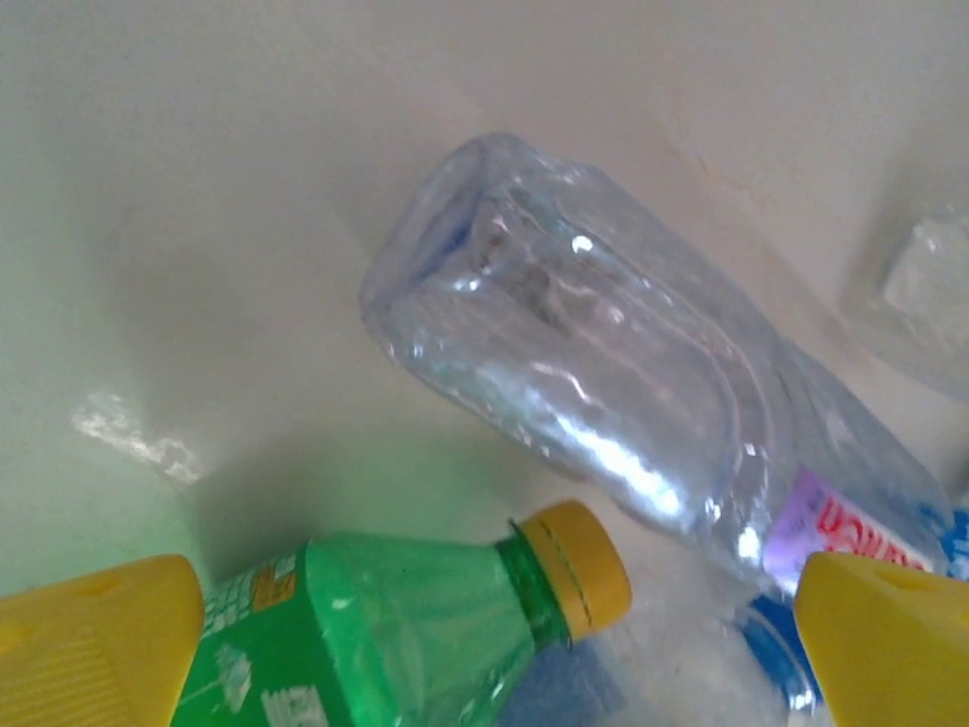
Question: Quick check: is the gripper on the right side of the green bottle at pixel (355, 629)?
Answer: yes

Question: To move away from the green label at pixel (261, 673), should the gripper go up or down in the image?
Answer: up

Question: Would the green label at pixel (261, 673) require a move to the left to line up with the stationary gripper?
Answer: no

